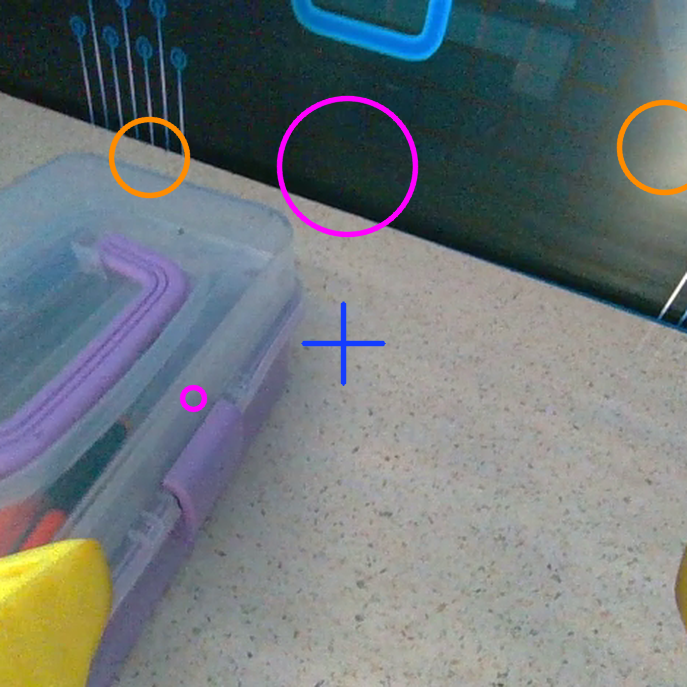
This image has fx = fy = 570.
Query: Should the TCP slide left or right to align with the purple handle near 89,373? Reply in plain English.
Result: Left, judging by the image.
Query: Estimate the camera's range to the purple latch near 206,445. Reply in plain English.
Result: The depth is 255 mm.
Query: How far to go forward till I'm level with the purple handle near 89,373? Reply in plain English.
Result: The purple handle near 89,373 is 133 mm ahead.
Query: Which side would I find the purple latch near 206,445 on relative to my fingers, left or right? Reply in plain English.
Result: Confirmed: left.
